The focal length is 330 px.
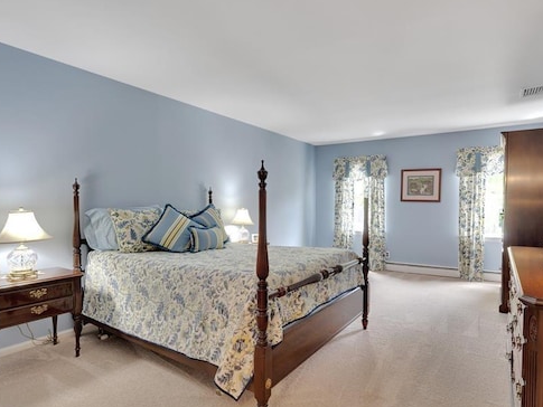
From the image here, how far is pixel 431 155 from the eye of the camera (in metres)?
5.66

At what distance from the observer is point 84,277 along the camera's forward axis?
131 inches

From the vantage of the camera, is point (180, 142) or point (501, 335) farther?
point (180, 142)

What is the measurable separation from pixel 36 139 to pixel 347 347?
328 cm

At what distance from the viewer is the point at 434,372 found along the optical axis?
2347 mm

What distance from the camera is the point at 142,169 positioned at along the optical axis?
154 inches

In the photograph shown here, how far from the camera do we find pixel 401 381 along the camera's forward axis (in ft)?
7.38

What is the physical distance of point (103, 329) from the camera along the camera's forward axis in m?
3.12

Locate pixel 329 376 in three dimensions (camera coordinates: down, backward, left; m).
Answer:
(1.29, -2.38, -0.44)

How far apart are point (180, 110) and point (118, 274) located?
7.43 ft

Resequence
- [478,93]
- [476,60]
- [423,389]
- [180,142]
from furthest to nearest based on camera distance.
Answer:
1. [180,142]
2. [478,93]
3. [476,60]
4. [423,389]

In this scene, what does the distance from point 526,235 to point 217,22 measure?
12.3 feet

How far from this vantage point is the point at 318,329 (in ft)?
8.67

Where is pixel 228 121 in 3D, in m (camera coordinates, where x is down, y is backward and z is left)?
(-1.21, -5.02, 0.61)

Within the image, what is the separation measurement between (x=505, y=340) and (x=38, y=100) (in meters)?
4.71

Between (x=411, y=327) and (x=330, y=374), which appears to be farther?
(x=411, y=327)

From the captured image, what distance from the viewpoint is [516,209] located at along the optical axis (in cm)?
348

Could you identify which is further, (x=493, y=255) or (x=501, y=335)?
(x=493, y=255)

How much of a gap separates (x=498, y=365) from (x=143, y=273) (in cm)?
292

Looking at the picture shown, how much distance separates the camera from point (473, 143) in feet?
17.2

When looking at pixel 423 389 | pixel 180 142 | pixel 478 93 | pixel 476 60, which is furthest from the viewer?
pixel 180 142

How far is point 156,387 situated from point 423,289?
3.86m

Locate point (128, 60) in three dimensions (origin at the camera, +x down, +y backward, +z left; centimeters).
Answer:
(-127, -315, 126)
